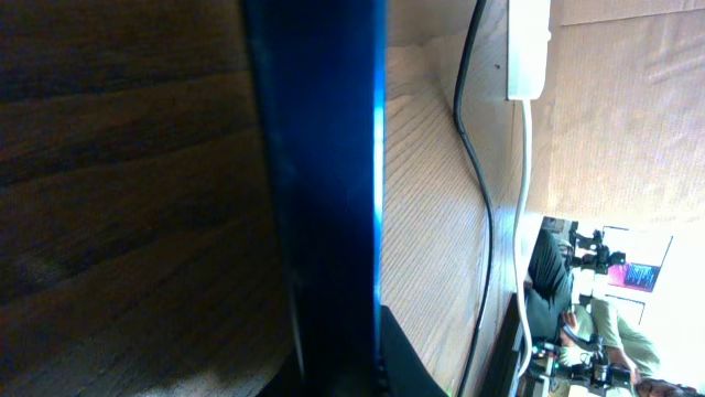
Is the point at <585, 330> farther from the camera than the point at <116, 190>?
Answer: Yes.
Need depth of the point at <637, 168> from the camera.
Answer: Somewhere near 0.706 m.
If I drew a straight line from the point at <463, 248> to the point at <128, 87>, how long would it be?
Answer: It's about 0.253 m.
